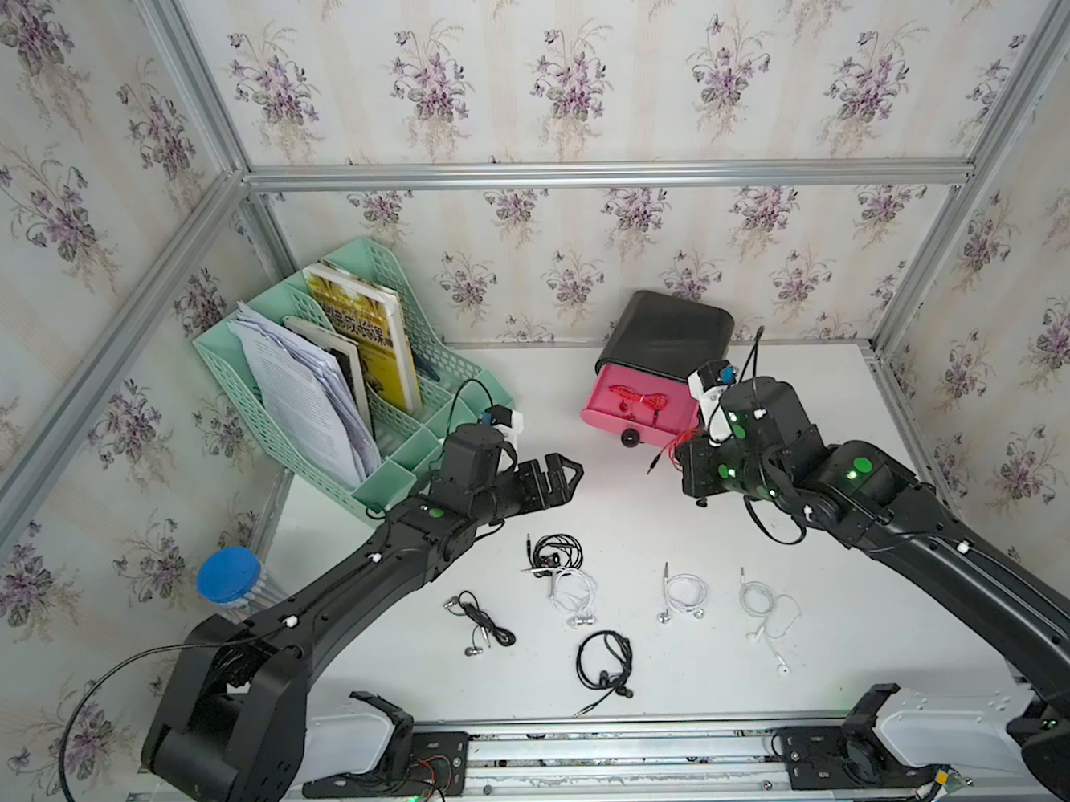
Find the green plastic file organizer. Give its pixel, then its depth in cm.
(452, 403), 102.7 cm
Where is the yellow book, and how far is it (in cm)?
(369, 314), 93.3 cm
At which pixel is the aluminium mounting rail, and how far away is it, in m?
(569, 757), 0.763 m
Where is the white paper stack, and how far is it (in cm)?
(300, 382), 84.8 cm
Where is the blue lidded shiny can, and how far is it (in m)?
(223, 576), 0.710 m
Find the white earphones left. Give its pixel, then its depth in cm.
(573, 592), 89.7 cm
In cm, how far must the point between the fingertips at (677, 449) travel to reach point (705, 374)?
13.6
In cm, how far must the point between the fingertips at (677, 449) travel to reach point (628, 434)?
17.3
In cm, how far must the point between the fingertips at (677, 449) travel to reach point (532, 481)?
18.9
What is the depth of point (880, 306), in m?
1.206
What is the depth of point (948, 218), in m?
1.021
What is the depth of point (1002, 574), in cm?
44.1
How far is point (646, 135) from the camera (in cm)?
95.1
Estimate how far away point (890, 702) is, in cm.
66.0
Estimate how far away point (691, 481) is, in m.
0.638
